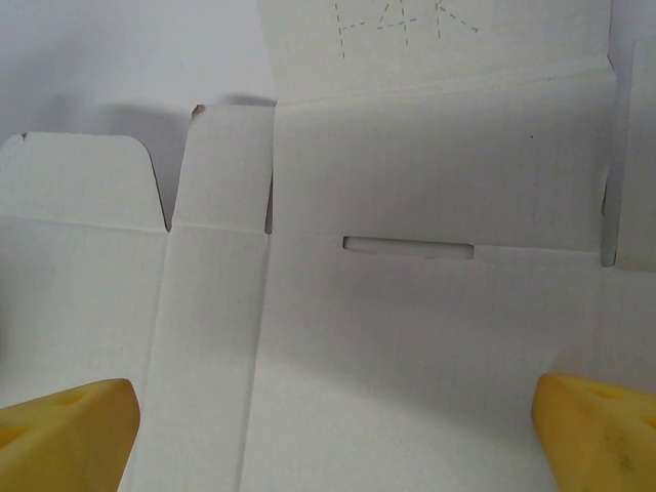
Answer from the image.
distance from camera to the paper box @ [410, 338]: 111 millimeters.
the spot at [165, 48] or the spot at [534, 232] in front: The spot at [534, 232].
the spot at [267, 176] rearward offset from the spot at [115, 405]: 52 millimeters.
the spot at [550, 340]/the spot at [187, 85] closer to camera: The spot at [550, 340].
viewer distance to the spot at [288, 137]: 136 millimeters.
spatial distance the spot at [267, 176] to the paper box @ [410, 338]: 71 millimeters.
